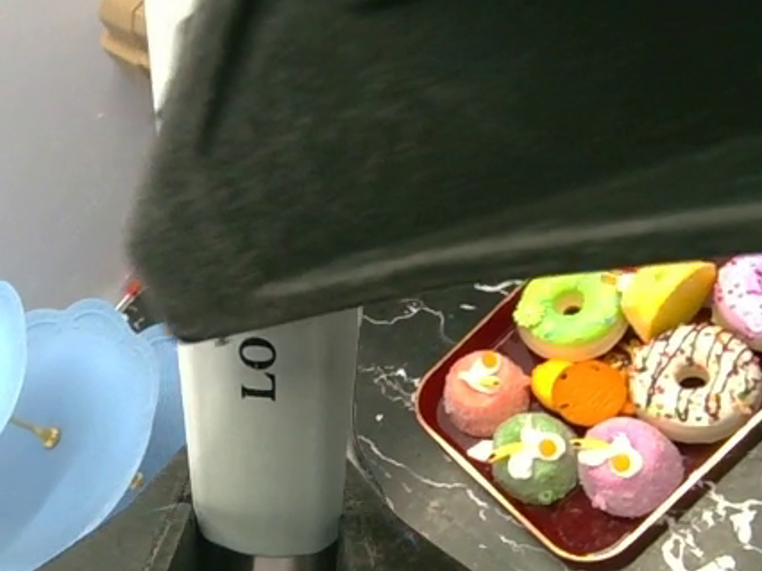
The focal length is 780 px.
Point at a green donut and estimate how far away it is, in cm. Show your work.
Pixel: (569, 319)
Endpoints: (516, 322), (621, 312)
Size in pixels = sqrt((621 - 516)^2 + (322 - 312)^2) = 105 px
Physical size: about 6.2 cm
Distance from the camera = focal length * physical size / size in pixels = 780 * 6.2 / 105 = 46.1 cm
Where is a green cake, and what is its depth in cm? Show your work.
Pixel: (532, 437)
Endpoints: (534, 412), (534, 503)
Size in pixels = 503 - 412 = 91 px
Physical size: about 5.4 cm
Distance from the camera = focal length * physical size / size in pixels = 780 * 5.4 / 91 = 46.3 cm
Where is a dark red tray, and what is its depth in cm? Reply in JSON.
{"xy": [575, 530], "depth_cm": 45.6}
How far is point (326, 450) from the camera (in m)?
0.10
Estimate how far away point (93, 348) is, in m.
0.55
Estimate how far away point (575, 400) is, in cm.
46.6
